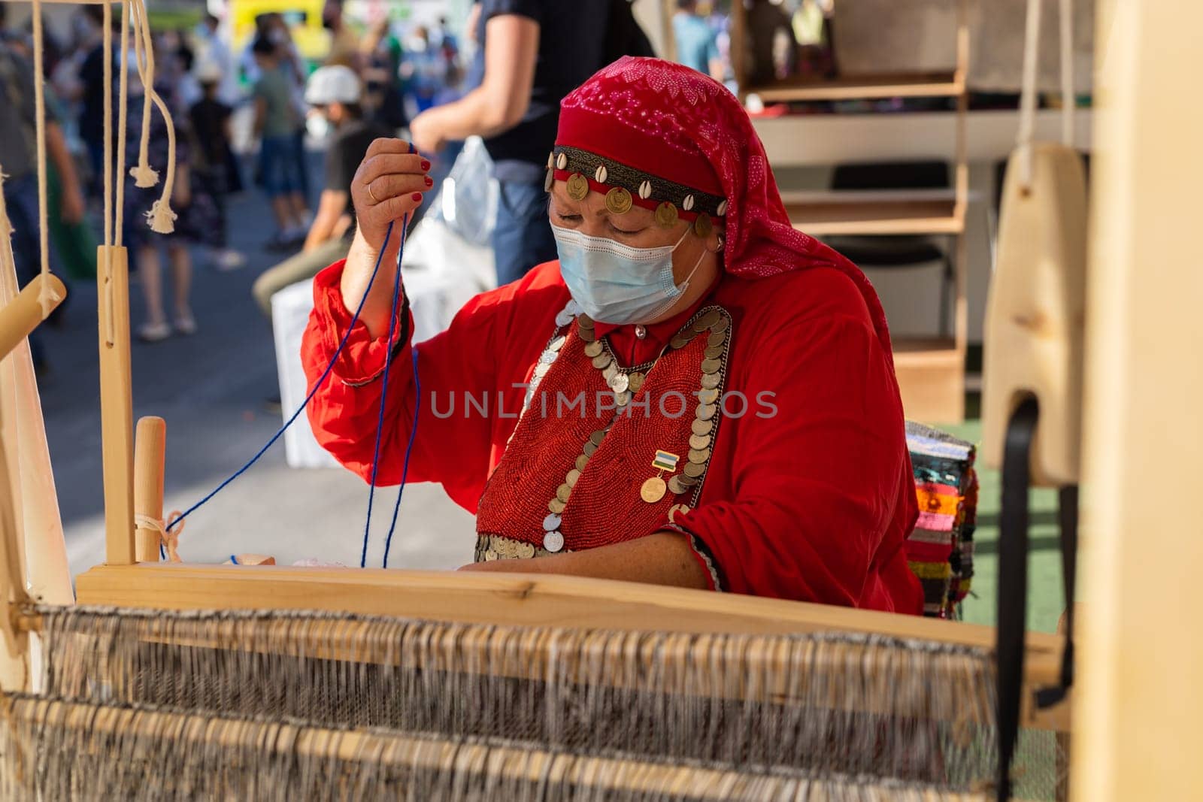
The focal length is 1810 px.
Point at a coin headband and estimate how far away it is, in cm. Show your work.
Location: (628, 186)
Edges: (549, 162), (725, 213)
Size in pixels = sqrt((725 - 549)^2 + (213 - 162)^2) = 183 px
Physical size ≈ 17.4 cm
Depth = focal length * physical size / size in pixels = 1810 * 17.4 / 183 = 172.1 cm
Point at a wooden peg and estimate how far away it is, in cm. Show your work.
Location: (148, 483)
Edges: (146, 561), (150, 417)
Size in pixels = sqrt((150 - 146)^2 + (561 - 417)^2) = 144 px
Physical size ≈ 12.6 cm
Depth = focal length * physical size / size in pixels = 1810 * 12.6 / 144 = 158.4 cm
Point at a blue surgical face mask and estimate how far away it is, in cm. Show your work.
Location: (619, 276)
Edges: (559, 260), (683, 294)
Size in pixels = sqrt((683 - 559)^2 + (294 - 260)^2) = 129 px
Physical size ≈ 12.3 cm
Depth = focal length * physical size / size in pixels = 1810 * 12.3 / 129 = 172.6 cm
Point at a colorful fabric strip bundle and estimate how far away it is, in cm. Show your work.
Location: (942, 519)
Edges: (937, 429), (944, 617)
Size in pixels = sqrt((944 - 937)^2 + (617 - 429)^2) = 188 px
Physical size ≈ 21.3 cm
Depth = focal length * physical size / size in pixels = 1810 * 21.3 / 188 = 205.1 cm
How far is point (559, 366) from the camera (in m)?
1.825
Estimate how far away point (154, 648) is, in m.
1.348
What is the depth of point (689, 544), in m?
1.552
